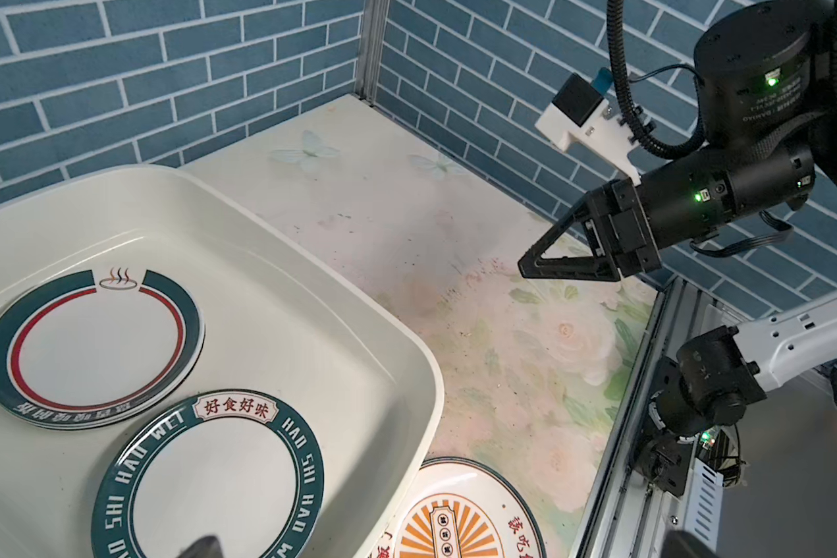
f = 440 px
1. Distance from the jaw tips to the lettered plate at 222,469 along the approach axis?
I'd say 0.241 m.
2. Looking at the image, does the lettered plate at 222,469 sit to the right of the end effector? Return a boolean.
false
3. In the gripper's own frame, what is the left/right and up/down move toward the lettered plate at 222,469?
Shift 0.199 m to the left and 0.234 m down.
